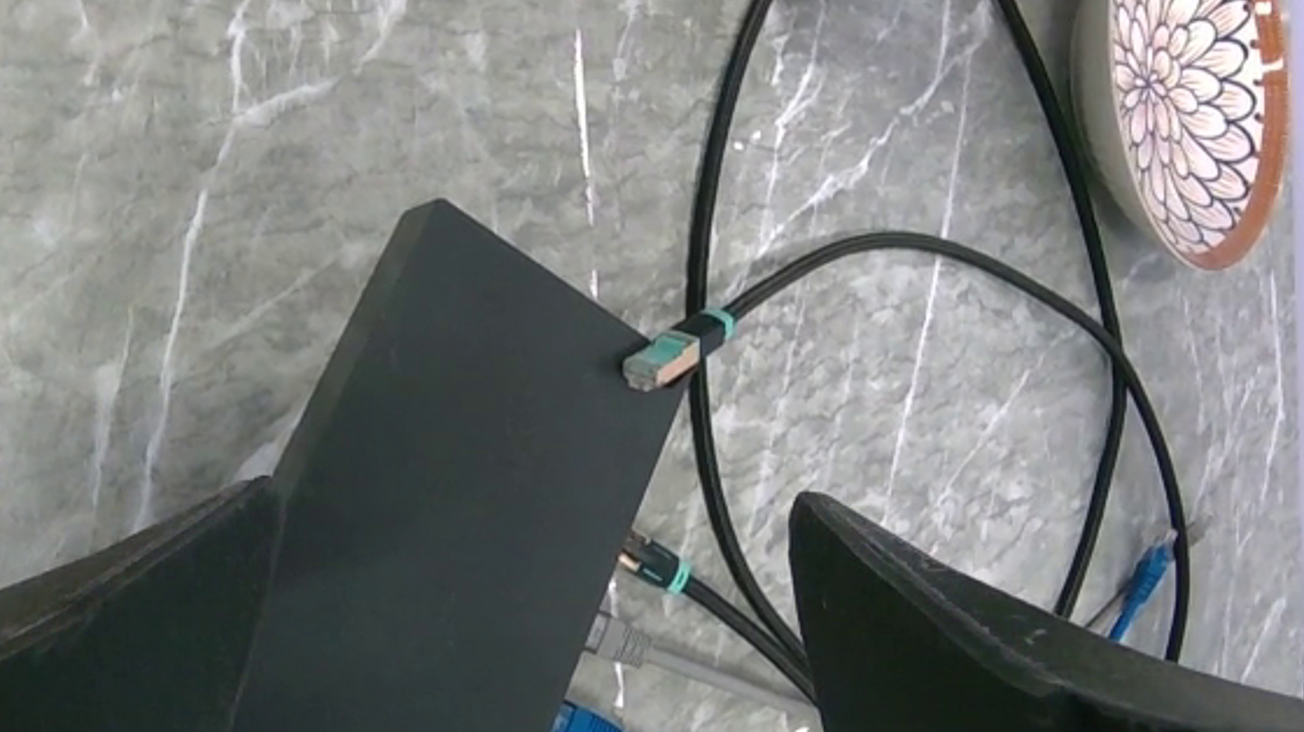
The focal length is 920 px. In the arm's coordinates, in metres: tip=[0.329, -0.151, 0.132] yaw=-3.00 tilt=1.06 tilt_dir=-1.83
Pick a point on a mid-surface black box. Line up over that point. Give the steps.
Mid-surface black box: at (430, 535)
Spot straight below the gripper: (332, 485)
Gap right in the image ≈ 0.026 m
Gap up in the image ≈ -0.014 m
Image right, in the arm's axes = (cos(yaw), sin(yaw)) = (cos(-3.00), sin(-3.00)) = (-0.990, -0.141)
Image up, in the arm's axes = (-sin(yaw), cos(yaw)) = (0.141, -0.990)
Move = gap right × image right + gap up × image up = 0.026 × (-0.990, -0.141) + (-0.014) × (0.141, -0.990) = (-0.028, 0.010) m
Target = tip + move = (0.329, -0.151) + (-0.028, 0.010) = (0.301, -0.141) m
Distance to move = √((-0.028)² + 0.010²) = 0.030 m
Lined up already (within 0.02 m)? 0.030 ≥ 0.02, so no
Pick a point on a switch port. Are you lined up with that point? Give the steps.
Switch port: at (640, 488)
Spot straight below the gripper: (332, 485)
Gap right in the image ≈ 0.096 m
Gap up in the image ≈ -0.003 m
Image right, in the arm's axes = (cos(yaw), sin(yaw)) = (cos(-3.00), sin(-3.00)) = (-0.990, -0.141)
Image up, in the arm's axes = (-sin(yaw), cos(yaw)) = (0.141, -0.990)
Move = gap right × image right + gap up × image up = 0.096 × (-0.990, -0.141) + (-0.003) × (0.141, -0.990) = (-0.095, -0.011) m
Target = tip + move = (0.329, -0.151) + (-0.095, -0.011) = (0.234, -0.162) m
Distance to move = √((-0.095)² + (-0.011)²) = 0.096 m
Lined up (within 0.02 m)? 0.096 ≥ 0.02, so no
